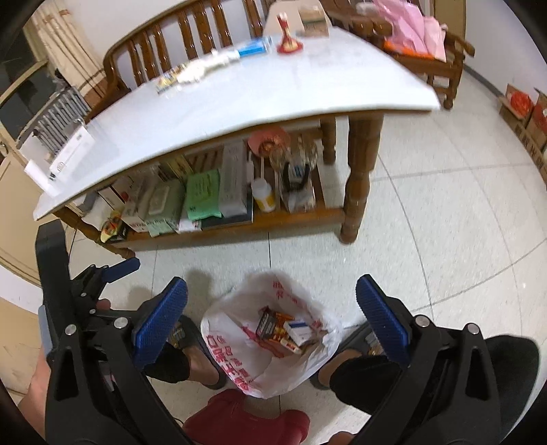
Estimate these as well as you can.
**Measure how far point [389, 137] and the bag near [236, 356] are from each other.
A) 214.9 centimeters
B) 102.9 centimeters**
B) 102.9 centimeters

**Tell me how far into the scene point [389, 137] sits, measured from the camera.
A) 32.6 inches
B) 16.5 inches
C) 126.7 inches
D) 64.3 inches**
A) 32.6 inches

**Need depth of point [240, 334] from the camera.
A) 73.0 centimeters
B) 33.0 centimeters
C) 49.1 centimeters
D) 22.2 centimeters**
C) 49.1 centimeters

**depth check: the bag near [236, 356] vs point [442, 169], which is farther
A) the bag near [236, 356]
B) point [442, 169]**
B) point [442, 169]

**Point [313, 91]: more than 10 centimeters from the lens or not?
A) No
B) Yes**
B) Yes

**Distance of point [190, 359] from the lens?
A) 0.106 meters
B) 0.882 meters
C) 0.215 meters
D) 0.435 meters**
D) 0.435 meters

